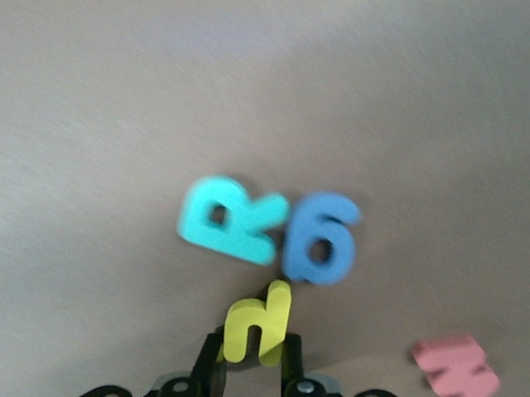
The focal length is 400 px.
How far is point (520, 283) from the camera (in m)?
0.15
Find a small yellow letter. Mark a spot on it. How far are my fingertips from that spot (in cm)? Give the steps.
Where the fingertips would meet: pixel (252, 369), depth ≈ 16.4 cm
Small yellow letter: pixel (268, 315), depth ≈ 14.4 cm
Ahead = object depth - fingertip depth = 14.4 - 16.4 = -2.0 cm
Right of the fingertips ≈ 0.7 cm
Down from the fingertips ≈ -2.8 cm
Total distance = sqrt(ahead^2 + right^2 + down^2) = sqrt((-2.0)^2 + 0.7^2 + (-2.8)^2) = 3.5 cm
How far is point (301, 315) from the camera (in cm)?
15.5
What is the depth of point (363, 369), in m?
0.16
